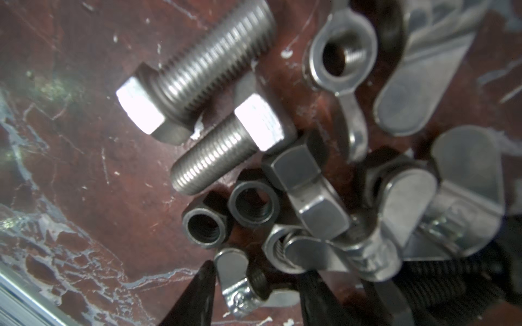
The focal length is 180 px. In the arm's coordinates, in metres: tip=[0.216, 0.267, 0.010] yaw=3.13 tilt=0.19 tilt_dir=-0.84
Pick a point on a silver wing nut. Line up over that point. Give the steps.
Silver wing nut: pixel (239, 285)
Where the gripper would land: (256, 268)
Gap right in the picture: about -0.006 m
Gap up in the picture: about 0.002 m
Picture right, in the arm's axes = (cos(yaw), sin(yaw)) = (cos(3.13), sin(3.13)) = (-1.000, 0.012)
Picture up, in the arm's axes = (-sin(yaw), cos(yaw)) = (-0.012, -1.000)
Move = gap right * picture right + gap up * picture up = -0.006 * (-1.000, 0.012) + 0.002 * (-0.012, -1.000) = (0.006, -0.002) m
Target = tip + move = (0.216, 0.267) + (0.006, -0.002) = (0.222, 0.265) m
Length of the move = sqrt(0.006^2 + (-0.002)^2) = 0.006 m
Lined up already (within 0.02 m)? 0.006 < 0.02, so yes
